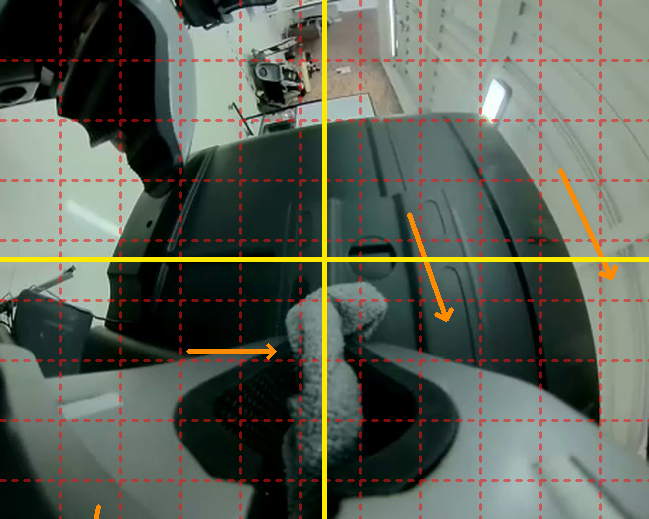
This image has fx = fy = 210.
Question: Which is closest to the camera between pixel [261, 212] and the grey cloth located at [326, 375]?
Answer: The grey cloth located at [326, 375].

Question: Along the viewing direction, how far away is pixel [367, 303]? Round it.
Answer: 11 cm.

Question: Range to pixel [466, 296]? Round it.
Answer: 11 cm.

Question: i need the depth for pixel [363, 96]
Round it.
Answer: 206 cm.

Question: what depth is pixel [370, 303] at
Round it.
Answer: 11 cm.

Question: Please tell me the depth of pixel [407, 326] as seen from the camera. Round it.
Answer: 11 cm.

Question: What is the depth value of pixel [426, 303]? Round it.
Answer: 12 cm.

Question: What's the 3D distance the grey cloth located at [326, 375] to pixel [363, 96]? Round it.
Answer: 283 cm.

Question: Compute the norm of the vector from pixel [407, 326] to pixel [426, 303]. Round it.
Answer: 2 cm.

